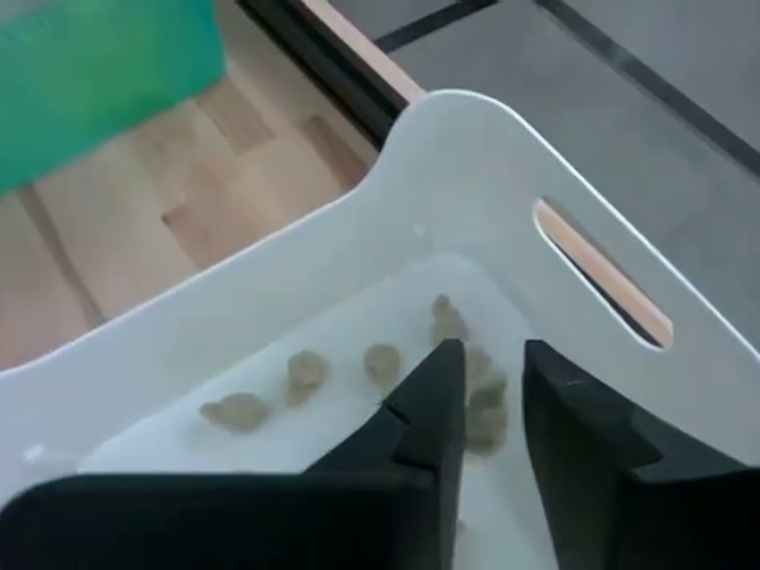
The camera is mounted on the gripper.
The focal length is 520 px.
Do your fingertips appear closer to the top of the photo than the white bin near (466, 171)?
No.
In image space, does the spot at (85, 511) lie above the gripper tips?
No.
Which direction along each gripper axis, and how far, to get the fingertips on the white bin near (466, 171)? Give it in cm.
For the jaws to reach the white bin, they need to travel 0.7 cm to the left, 3.1 cm up and 7.3 cm forward.
